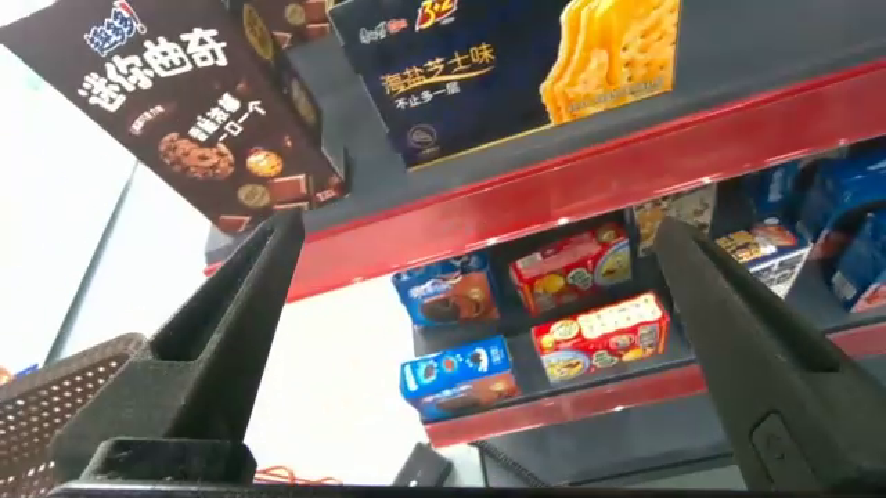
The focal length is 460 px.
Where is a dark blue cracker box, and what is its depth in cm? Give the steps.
Pixel: (860, 275)
Opposite edges: (858, 231), (858, 311)
Apparent span = 311 - 231 = 80 px
Physical span ~ 8.7 cm
Depth = focal length * physical span / apparent span = 460 * 8.7 / 80 = 50.0 cm
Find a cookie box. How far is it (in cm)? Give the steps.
Pixel: (457, 381)
Opposite edges: (403, 395), (512, 366)
Apparent span = sqrt((512 - 403)**2 + (395 - 366)**2) = 113 px
Physical span ~ 12.9 cm
Depth = focal length * physical span / apparent span = 460 * 12.9 / 113 = 52.5 cm
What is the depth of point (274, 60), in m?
0.22
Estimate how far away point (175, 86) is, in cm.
20.3
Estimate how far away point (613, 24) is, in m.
0.21
